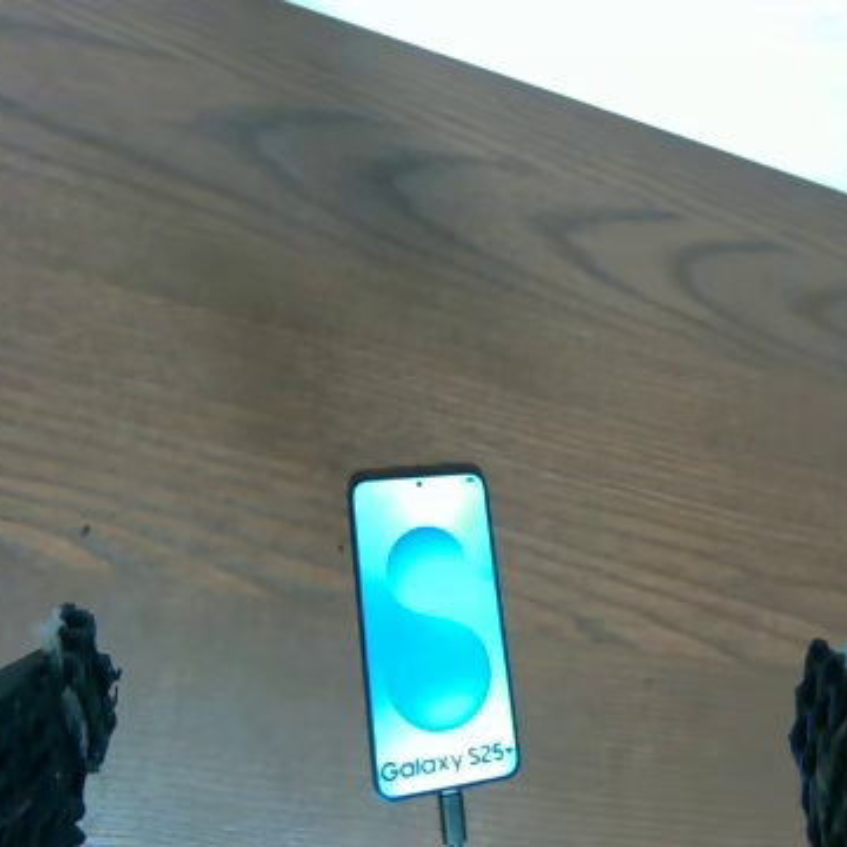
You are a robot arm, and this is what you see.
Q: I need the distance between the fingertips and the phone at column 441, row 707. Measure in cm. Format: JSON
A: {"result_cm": 30.7}
